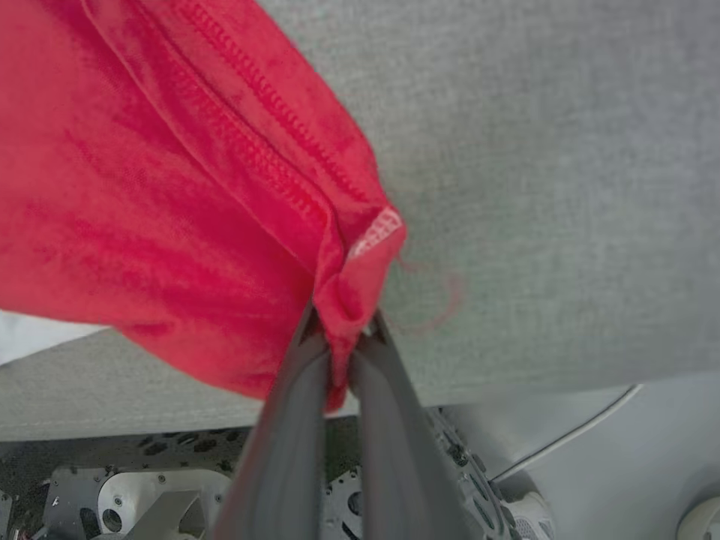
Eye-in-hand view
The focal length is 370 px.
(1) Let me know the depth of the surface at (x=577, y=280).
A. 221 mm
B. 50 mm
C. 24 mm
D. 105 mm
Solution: D
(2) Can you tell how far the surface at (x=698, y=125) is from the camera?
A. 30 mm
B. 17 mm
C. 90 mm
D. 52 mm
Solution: C
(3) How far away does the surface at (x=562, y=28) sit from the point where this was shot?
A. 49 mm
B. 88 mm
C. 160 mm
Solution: B
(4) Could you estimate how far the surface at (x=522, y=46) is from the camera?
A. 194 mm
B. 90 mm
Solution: B
